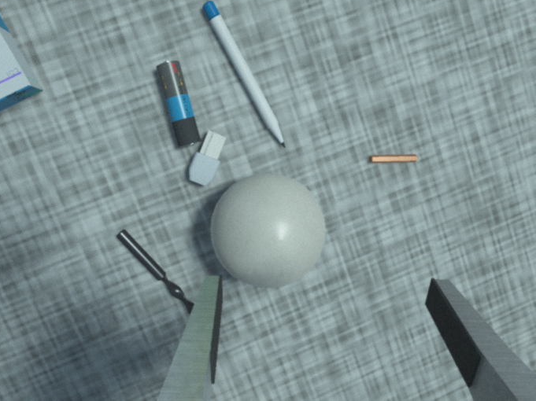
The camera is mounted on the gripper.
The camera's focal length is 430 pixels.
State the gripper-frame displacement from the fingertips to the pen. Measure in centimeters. Left: 3.0cm, then up: 3.5cm, then forward: 16.3cm.
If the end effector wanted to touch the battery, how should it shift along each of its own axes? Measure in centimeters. Left: 6.8cm, then up: 1.9cm, then forward: 14.4cm.
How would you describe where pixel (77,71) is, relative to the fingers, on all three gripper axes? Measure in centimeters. Left: 12.9cm, then up: 3.6cm, then forward: 15.5cm.
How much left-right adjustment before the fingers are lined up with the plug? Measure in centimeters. Left: 5.2cm.
